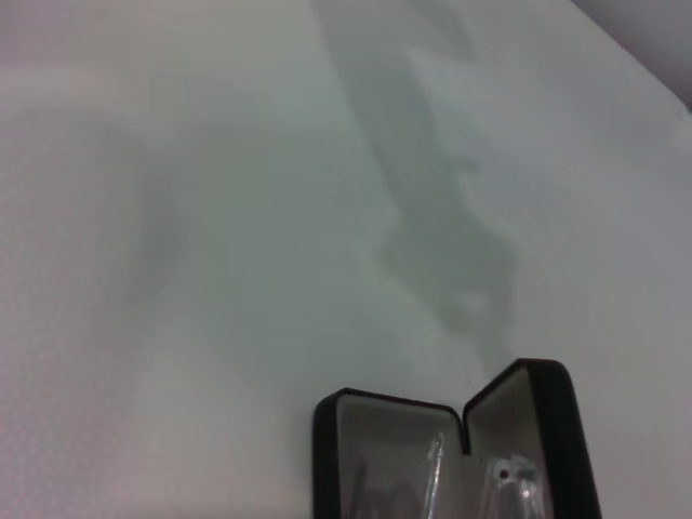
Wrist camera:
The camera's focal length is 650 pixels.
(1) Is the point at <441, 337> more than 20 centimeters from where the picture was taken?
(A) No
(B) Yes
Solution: B
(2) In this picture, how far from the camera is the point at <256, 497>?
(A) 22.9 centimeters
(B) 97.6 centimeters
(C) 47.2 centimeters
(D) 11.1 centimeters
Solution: A
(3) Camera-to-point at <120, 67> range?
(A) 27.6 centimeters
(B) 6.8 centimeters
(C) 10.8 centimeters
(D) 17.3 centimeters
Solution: A
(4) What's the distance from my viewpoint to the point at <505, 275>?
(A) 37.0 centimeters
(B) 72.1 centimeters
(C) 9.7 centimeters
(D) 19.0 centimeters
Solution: A
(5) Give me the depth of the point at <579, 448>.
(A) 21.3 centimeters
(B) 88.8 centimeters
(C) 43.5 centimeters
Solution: A
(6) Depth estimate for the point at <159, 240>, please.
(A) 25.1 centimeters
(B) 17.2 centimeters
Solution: A
